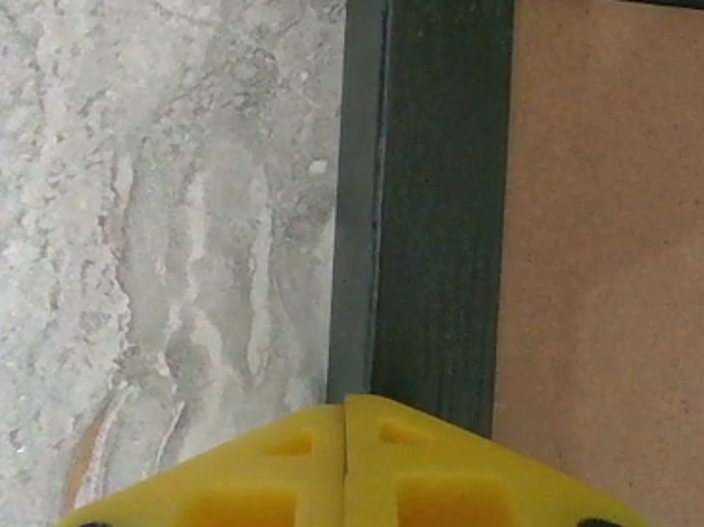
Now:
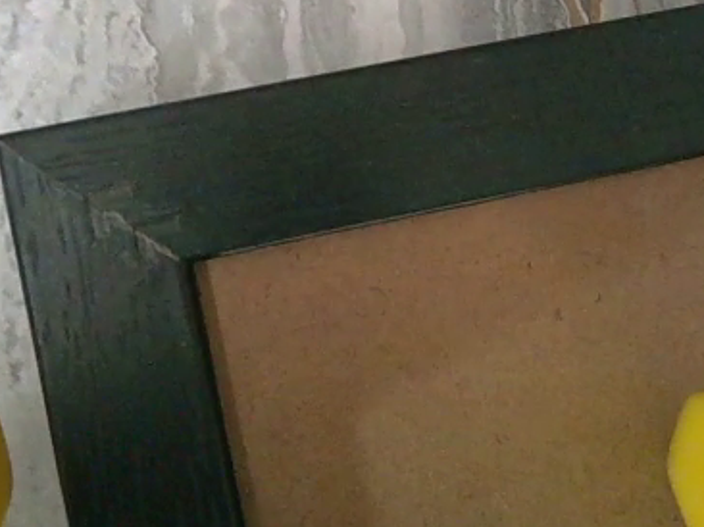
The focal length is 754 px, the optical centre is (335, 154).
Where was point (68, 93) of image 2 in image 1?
[43, 337]
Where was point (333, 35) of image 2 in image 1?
[298, 286]
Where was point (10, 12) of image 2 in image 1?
out of view
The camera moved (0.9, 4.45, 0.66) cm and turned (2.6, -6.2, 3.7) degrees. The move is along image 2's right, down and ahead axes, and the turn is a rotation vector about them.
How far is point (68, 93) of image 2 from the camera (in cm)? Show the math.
Same point in image 1: (43, 337)
Lens distortion: small
Without the rotation = (43, 337) rotated by (-2.6, 6.2, -3.7) degrees = (143, 382)
Parallax in y = 382 - 93 = 289 px
Pixels from centre = 382 - 154 = 228 px
Depth = (focal length · move down - pixels from centre · move ahead) / parallax = (754 · 4.45 - 228 · 0.66) / 289 = (3355.3 - 150.48) / 289 = 3204.82 / 289 = 11.1 cm
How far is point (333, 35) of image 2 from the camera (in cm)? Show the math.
Same point in image 1: (298, 286)
Lens distortion: small
Without the rotation = (298, 286) rotated by (-2.6, 6.2, -3.7) degrees = (389, 321)
Parallax in y = 321 - 35 = 286 px
Pixels from centre = 321 - 154 = 167 px
Depth = (focal length · move down - pixels from centre · move ahead) / parallax = (754 · 4.45 - 167 · 0.66) / 286 = (3355.3 - 110.22) / 286 = 3245.08 / 286 = 11.3 cm
